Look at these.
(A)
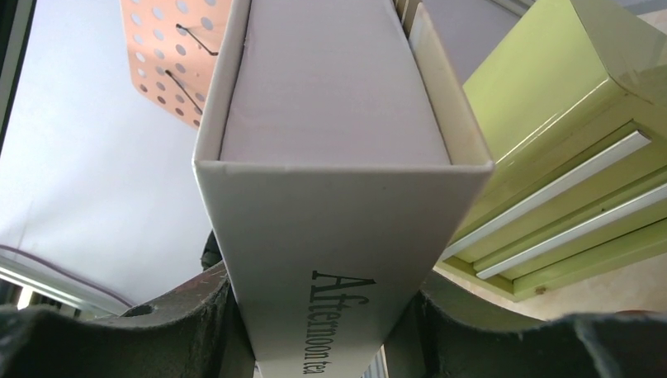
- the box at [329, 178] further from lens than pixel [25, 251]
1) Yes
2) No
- 2
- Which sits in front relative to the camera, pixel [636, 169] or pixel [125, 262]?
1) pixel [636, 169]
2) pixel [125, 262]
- 1
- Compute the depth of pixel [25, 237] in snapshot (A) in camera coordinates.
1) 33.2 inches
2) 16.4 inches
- 1
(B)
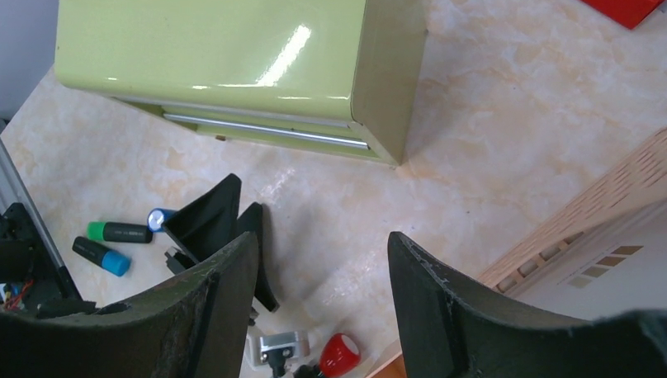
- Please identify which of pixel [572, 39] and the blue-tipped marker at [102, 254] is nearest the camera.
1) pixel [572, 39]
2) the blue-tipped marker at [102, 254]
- 1
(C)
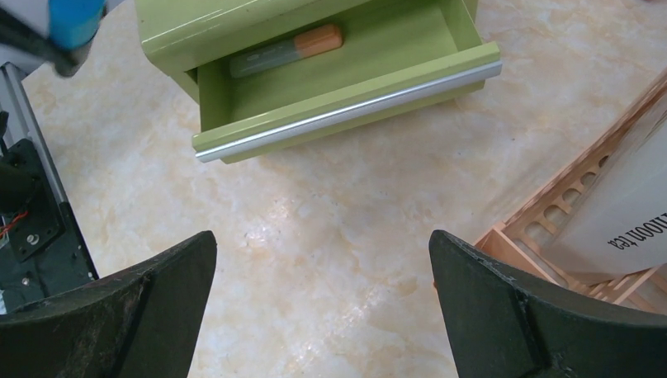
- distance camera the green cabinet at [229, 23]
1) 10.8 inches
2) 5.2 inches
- 1
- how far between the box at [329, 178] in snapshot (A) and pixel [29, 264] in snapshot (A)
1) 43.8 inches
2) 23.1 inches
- 1
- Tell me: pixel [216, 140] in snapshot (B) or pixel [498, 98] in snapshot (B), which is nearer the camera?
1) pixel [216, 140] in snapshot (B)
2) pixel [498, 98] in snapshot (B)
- 2
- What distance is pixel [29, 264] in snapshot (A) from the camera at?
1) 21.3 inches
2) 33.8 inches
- 2
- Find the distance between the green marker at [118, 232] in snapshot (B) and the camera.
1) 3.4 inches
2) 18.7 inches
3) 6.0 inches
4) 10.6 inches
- 2
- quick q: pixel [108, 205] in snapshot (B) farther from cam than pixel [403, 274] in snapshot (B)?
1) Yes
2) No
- 1
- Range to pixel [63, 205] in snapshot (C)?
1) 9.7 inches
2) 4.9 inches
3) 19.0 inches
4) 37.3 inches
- 3
